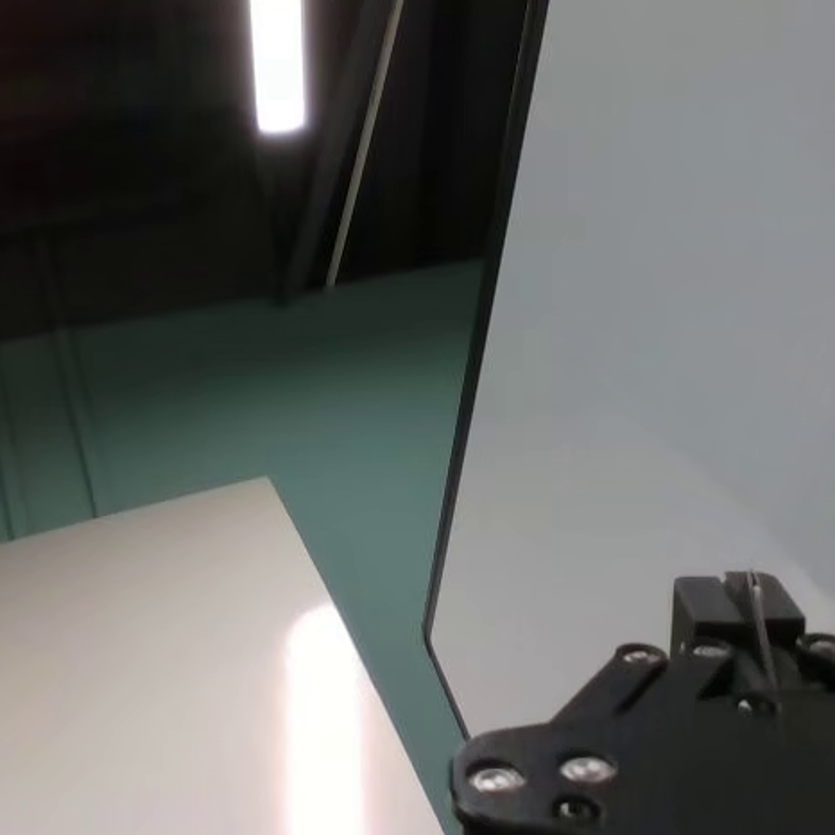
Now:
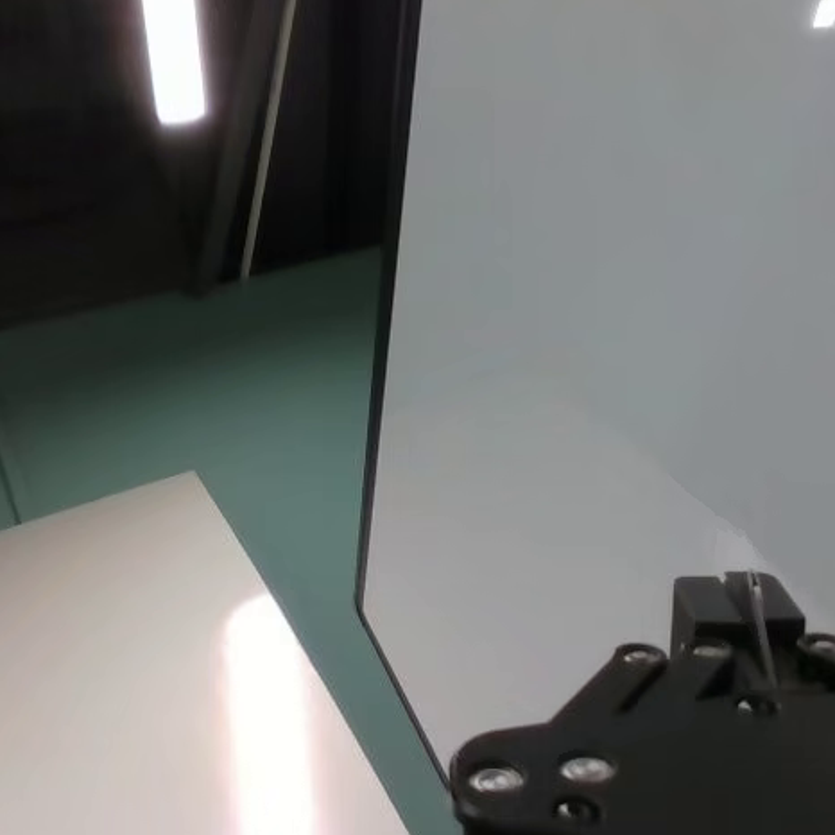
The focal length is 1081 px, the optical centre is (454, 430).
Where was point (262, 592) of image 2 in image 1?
[327, 605]
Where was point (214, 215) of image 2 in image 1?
[305, 224]
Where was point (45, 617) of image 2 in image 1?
[114, 614]
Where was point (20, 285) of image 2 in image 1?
[113, 283]
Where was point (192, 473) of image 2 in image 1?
[266, 480]
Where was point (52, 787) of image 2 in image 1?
[109, 786]
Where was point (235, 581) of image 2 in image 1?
[301, 592]
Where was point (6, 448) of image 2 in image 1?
[88, 443]
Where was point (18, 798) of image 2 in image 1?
[75, 794]
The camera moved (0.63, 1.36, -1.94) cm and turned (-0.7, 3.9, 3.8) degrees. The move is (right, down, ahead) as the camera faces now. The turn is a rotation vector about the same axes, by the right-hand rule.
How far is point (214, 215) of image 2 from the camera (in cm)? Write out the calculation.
In image 1: (305, 224)
Lens distortion: small
Without the rotation = (305, 224) rotated by (0.7, -3.9, -3.8) degrees = (215, 221)
Disparity in y = 221 − 215 = 6 px, too small to triangulate
Depth ≈ 189.9 cm
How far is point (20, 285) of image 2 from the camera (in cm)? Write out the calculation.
In image 1: (113, 283)
Lens distortion: small
Without the rotation = (113, 283) rotated by (0.7, -3.9, -3.8) degrees = (20, 292)
Disparity in y = 292 − 285 = 7 px, too small to triangulate
Depth ≈ 195.2 cm
